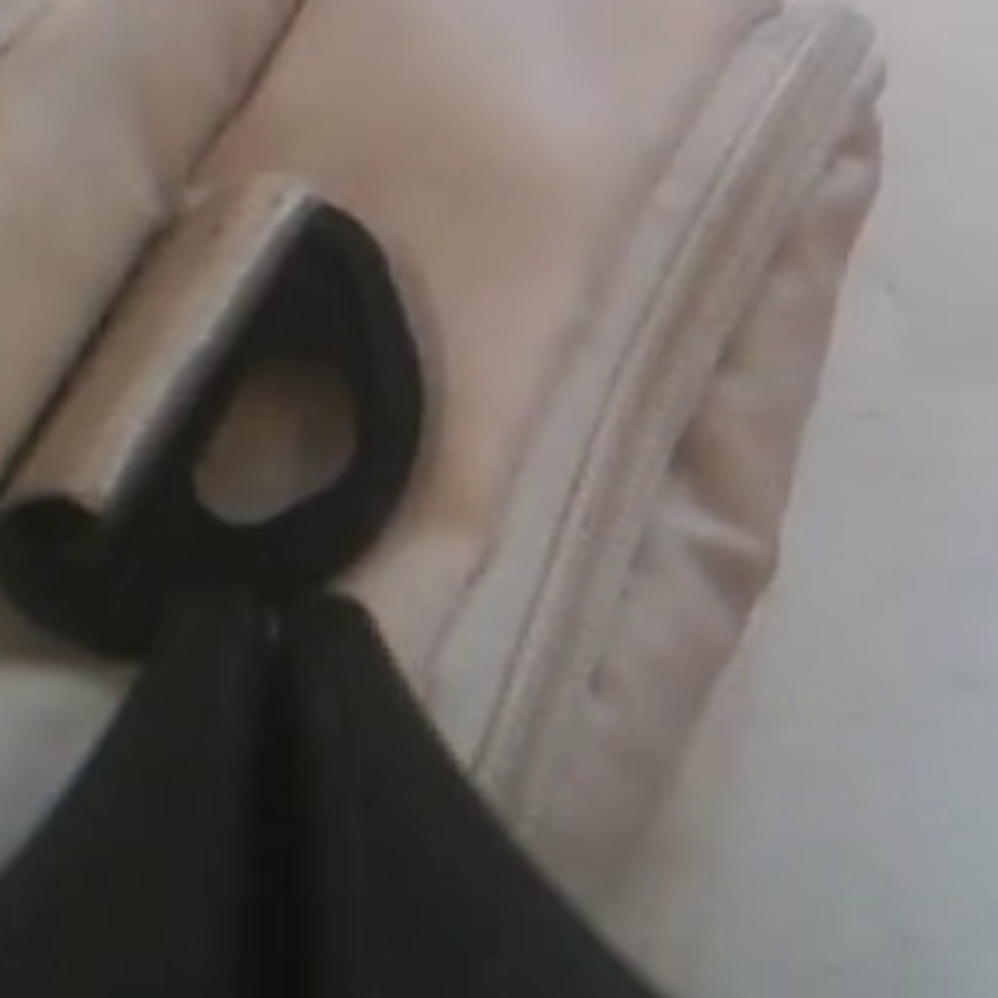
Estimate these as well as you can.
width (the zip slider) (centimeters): 3.0
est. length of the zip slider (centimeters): 4.5
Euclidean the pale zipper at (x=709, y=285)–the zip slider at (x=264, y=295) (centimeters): 4.6
